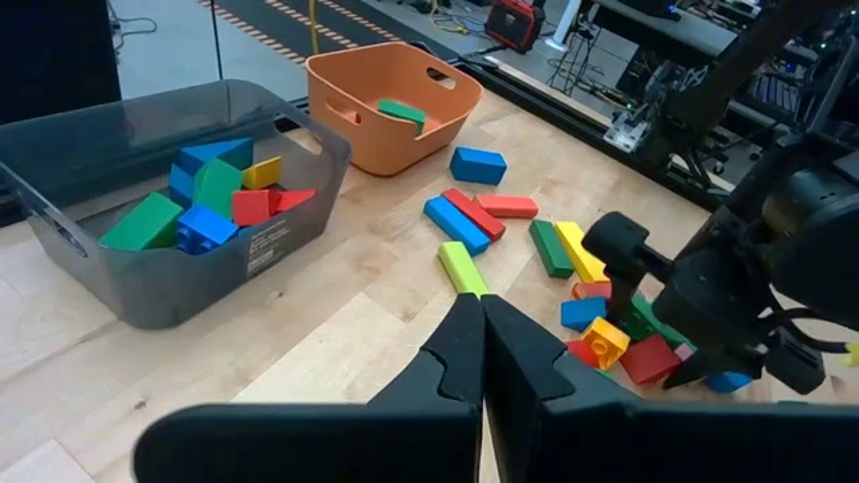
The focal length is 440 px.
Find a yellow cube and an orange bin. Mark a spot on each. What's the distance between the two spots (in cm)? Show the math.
Yellow cube: at (607, 340), depth ≈ 34.8 cm
Orange bin: at (359, 75), depth ≈ 53.1 cm
Difference in the image plane ≈ 36.6 cm
Depth difference = 53.1 − 34.8 = 18.3 cm
Straight-line distance = √(difference in the image plane² + depth difference²) = √(36.6² + 18.3²) = 40.9 cm
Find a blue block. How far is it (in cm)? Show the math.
Location: (463, 232)
Edge pixels: (429, 200), (483, 250)
Apparent span = √((483 − 429)² + (250 − 200)²) = 74 px
Physical span ≈ 7.8 cm
Distance = focal length × physical span / apparent span = 440 × 7.8 / 74 = 46.4 cm
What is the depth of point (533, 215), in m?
0.502
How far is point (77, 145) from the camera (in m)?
0.302
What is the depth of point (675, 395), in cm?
37.3
